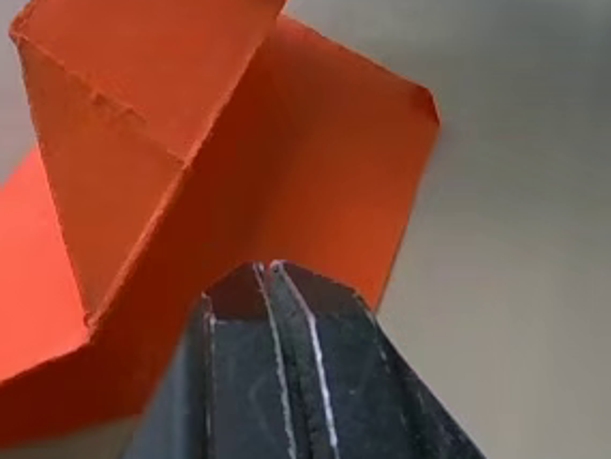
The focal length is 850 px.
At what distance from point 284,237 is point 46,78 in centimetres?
5.8

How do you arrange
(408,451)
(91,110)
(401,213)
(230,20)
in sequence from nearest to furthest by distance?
(408,451) → (91,110) → (230,20) → (401,213)

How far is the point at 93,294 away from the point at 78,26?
1.67 inches

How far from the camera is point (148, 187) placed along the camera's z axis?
0.124 meters

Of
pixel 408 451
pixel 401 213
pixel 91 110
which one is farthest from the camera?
pixel 401 213

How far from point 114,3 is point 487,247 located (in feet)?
0.309

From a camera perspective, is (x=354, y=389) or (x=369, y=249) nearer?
(x=354, y=389)

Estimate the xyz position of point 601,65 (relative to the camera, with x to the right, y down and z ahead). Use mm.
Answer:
(79, -44, 237)

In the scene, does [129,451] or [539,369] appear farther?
[539,369]

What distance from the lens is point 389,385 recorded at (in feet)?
0.231

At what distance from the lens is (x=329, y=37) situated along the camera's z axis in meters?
0.205

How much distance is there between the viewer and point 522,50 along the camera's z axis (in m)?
0.229

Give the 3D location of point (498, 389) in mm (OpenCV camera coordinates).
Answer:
(36, 30, 163)

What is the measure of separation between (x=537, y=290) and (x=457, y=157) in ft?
0.116

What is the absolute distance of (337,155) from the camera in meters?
0.184

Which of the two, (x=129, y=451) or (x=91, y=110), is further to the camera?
(x=91, y=110)

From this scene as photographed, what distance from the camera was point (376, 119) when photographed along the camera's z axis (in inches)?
7.64

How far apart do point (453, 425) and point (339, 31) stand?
15.2 centimetres

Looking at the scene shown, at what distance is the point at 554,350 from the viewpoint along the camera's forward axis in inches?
6.84

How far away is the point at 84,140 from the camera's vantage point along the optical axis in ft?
0.405

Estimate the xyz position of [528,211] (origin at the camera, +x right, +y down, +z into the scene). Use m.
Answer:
(0.049, -0.004, 0.196)

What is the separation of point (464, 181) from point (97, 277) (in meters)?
0.100

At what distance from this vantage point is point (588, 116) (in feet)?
0.730
